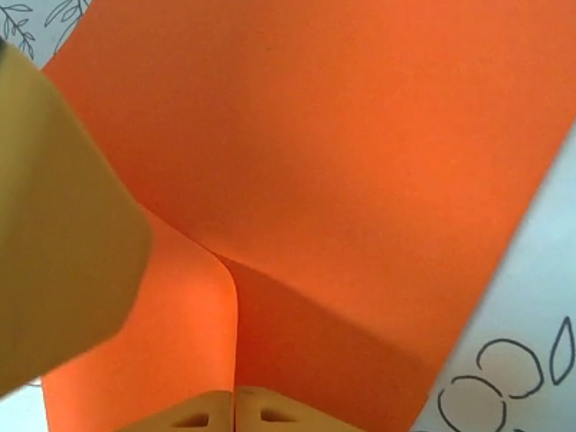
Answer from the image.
**What depth would a depth sensor at the camera report for the point at (404, 119) in inches?**
Roughly 3.8 inches.

**Work out how far the point at (303, 323) is from the camera's viewpoint. Report lengths in inches.**
I'd say 3.8 inches.

**in the picture how much farther away the point at (204, 158) is than the point at (533, 419)
Report lengths in inches.**
by 0.9 inches

**How far are the point at (404, 119) and the point at (303, 323) from each other in inches?**
Close to 1.5 inches.

